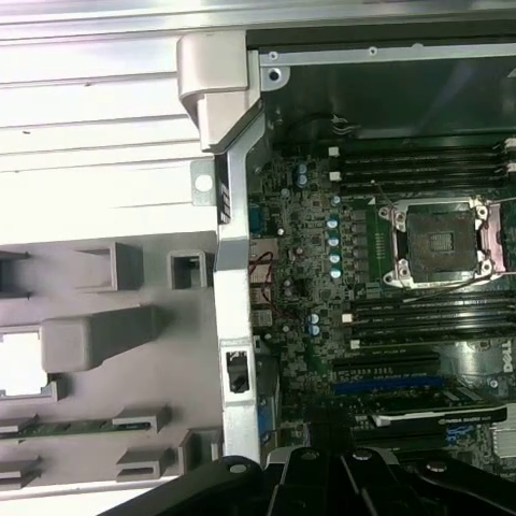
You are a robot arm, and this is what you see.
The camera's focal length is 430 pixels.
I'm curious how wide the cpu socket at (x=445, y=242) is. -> ~89mm
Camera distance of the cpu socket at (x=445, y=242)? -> ~358mm
